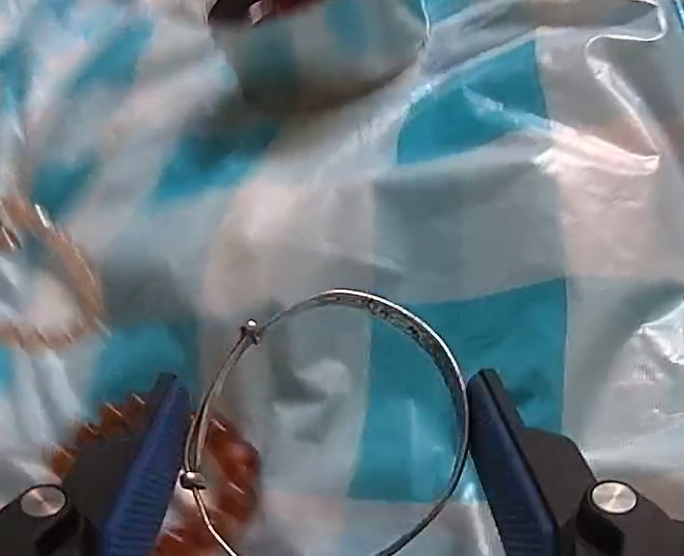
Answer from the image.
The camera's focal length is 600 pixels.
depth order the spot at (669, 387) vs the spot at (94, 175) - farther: The spot at (94, 175).
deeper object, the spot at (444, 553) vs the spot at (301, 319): The spot at (301, 319).
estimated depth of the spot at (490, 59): 8.1 inches.
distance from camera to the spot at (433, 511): 5.0 inches.
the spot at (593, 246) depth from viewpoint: 5.8 inches.
